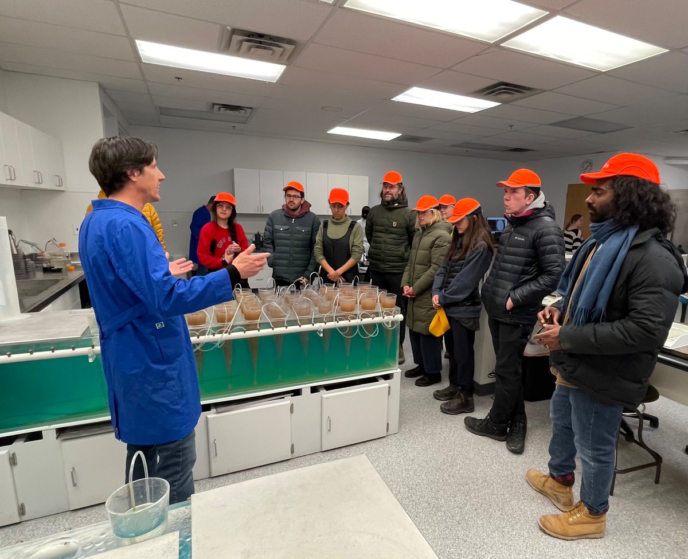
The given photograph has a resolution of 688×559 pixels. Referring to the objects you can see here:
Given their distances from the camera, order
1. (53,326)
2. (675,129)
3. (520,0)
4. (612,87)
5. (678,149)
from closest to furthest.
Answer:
(53,326) < (520,0) < (612,87) < (675,129) < (678,149)

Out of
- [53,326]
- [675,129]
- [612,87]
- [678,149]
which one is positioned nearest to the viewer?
[53,326]

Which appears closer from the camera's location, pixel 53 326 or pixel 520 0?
pixel 53 326

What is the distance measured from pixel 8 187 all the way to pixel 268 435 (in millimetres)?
3336

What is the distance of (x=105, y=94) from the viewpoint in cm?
405

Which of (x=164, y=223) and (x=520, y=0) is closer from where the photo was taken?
(x=520, y=0)

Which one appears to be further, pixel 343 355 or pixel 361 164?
pixel 361 164

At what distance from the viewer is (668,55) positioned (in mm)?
2850

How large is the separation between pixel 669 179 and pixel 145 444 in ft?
35.2

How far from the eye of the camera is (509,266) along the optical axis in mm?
2295

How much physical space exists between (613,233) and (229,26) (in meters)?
2.62

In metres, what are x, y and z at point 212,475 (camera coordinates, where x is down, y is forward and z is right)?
(1.08, 2.10, -0.73)

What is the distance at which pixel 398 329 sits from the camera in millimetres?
2424

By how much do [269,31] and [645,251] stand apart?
259 cm

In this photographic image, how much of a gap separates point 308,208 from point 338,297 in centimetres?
148

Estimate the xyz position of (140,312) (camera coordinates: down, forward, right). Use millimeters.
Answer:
(103, 1196, -640)

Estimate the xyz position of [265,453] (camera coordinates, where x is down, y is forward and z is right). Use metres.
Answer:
(1.00, 2.18, -0.45)

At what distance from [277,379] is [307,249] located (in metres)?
1.57

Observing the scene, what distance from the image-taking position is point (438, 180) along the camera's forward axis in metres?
7.94

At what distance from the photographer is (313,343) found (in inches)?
88.5

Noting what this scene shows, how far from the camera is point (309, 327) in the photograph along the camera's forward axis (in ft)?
7.07

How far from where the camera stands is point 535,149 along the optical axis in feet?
23.5

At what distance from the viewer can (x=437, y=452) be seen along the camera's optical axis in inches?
93.5
